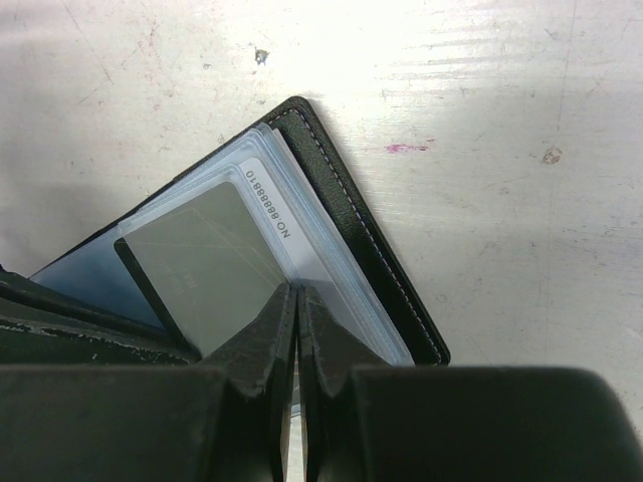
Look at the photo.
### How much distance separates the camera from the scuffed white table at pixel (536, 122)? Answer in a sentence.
The range from the camera to the scuffed white table at pixel (536, 122) is 12.6 cm.

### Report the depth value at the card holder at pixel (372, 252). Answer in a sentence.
The estimated depth of the card holder at pixel (372, 252) from the camera is 14.5 cm.

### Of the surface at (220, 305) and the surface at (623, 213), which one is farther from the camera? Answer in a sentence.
Of the surface at (623, 213) and the surface at (220, 305), the one farther from the camera is the surface at (220, 305).

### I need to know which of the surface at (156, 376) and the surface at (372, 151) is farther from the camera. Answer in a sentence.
From the camera's viewpoint, the farther of the surface at (156, 376) and the surface at (372, 151) is the surface at (372, 151).

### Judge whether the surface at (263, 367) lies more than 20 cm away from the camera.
no

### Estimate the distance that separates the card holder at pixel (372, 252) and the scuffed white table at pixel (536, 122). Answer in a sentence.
Taking depth into account, the card holder at pixel (372, 252) and the scuffed white table at pixel (536, 122) are 6.1 cm apart.

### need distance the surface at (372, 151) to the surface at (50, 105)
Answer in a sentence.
Measured point to point, the surface at (372, 151) and the surface at (50, 105) are 13.1 cm apart.

